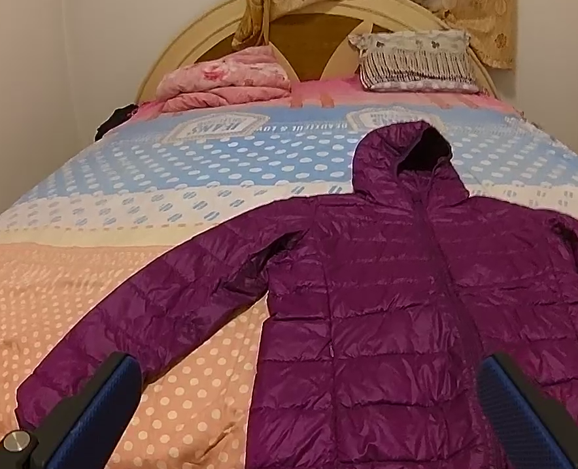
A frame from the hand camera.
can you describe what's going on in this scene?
a purple quilted jacket with a hood is laid out on a bed with a colorful polka-dot cover. behind it there's a folded pink blanket and a patterned pillow near a curved headboard. two gripper fingers show at the bottom corners of the view.

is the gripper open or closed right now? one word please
open

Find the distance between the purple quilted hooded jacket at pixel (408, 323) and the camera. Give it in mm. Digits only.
414

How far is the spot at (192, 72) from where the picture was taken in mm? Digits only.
1608

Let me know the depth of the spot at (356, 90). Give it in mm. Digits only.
1710

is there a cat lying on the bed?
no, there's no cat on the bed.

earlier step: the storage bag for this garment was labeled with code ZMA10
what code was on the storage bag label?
it was ZMA10

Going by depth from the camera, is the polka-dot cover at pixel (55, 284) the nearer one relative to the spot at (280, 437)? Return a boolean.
False

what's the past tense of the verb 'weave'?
wove

